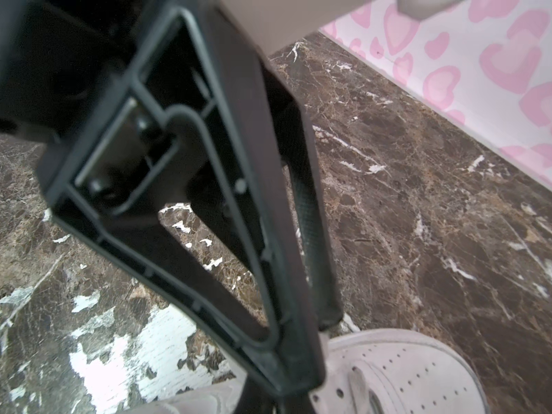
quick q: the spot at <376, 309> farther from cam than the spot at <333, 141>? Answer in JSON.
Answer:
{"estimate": false}
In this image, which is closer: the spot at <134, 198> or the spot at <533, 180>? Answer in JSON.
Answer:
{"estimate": "spot at <134, 198>"}
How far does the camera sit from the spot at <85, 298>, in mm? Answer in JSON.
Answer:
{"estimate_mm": 212}
